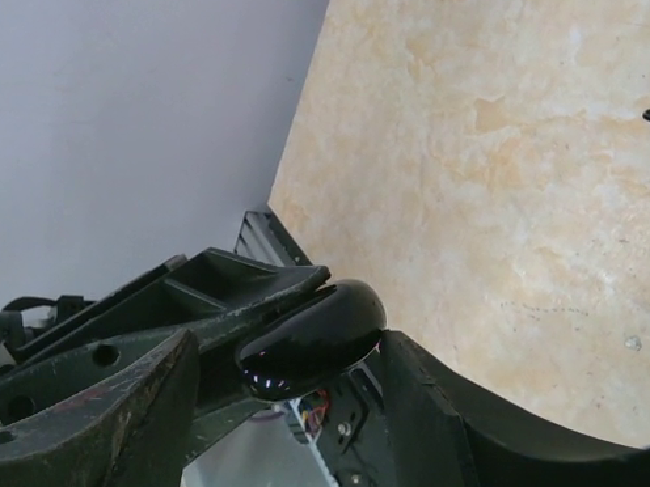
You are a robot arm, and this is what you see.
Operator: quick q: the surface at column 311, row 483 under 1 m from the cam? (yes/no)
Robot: Yes.
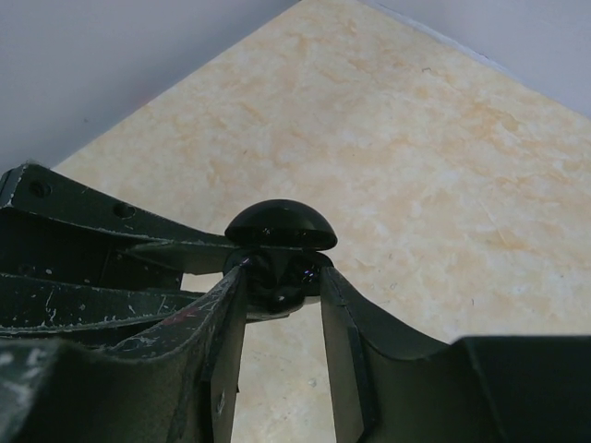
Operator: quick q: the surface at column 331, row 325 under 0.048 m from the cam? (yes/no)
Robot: No.
